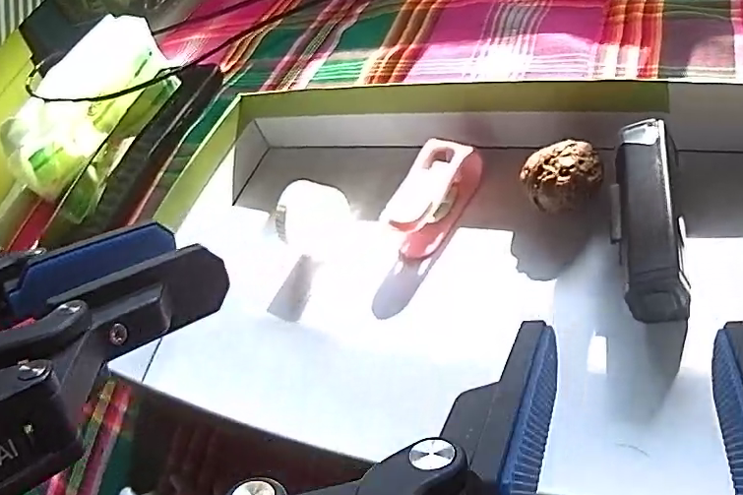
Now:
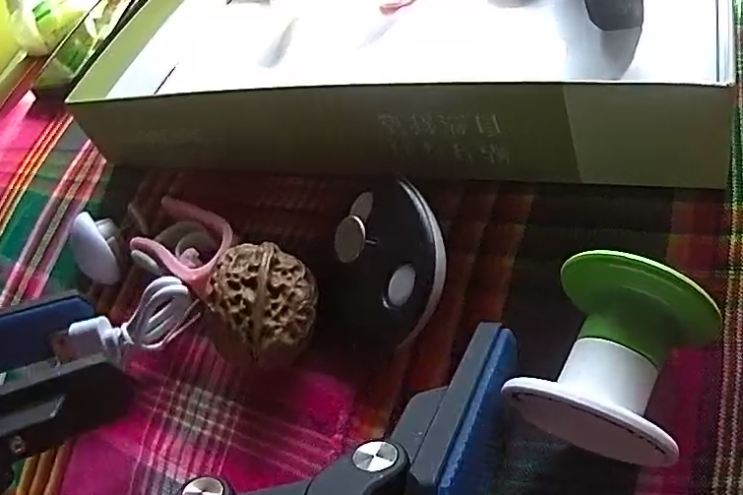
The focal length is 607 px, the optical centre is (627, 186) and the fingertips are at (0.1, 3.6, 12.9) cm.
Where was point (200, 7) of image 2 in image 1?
[205, 210]
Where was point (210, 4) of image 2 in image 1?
[215, 205]
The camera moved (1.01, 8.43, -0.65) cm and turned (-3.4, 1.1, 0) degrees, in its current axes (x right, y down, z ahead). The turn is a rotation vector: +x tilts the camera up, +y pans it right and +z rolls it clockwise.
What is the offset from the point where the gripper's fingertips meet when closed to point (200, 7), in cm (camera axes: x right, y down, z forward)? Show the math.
Same point in image 1: (205, 210)
Lens distortion: too large to triangulate
Estimated depth ≈ 22.7 cm
Right of the camera ≈ -20.4 cm
Down from the camera ≈ -8.5 cm
From the fingertips = (right, down, depth) - fingertips = (-20.4, -8.5, 22.7) - (0.1, 3.6, 12.9) = (-20.5, -12.1, 9.8) cm
Between the fingers? no
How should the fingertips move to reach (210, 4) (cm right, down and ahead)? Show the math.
Same point in image 1: (215, 205)
Lens distortion: too large to triangulate
Estimated depth ≈ 23.3 cm
Right of the camera ≈ -20.2 cm
Down from the camera ≈ -8.8 cm
From the fingertips = (right, down, depth) - fingertips = (-20.2, -8.8, 23.3) - (0.1, 3.6, 12.9) = (-20.3, -12.4, 10.4) cm
Between the fingers? no
